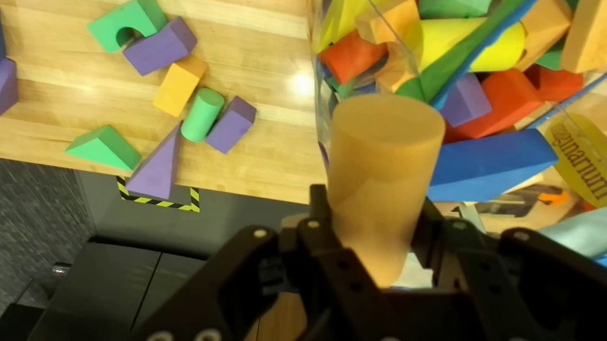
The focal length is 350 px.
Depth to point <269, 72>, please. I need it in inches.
Roughly 18.6 inches from the viewpoint.
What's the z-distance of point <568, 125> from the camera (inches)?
About 15.4 inches from the camera.
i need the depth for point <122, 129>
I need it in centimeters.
About 54.9 centimeters from the camera.
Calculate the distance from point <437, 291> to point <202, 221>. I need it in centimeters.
Estimated: 220.8 centimeters.
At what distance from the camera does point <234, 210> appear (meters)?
Roughly 2.093 meters from the viewpoint.
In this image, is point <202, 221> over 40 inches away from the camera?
yes
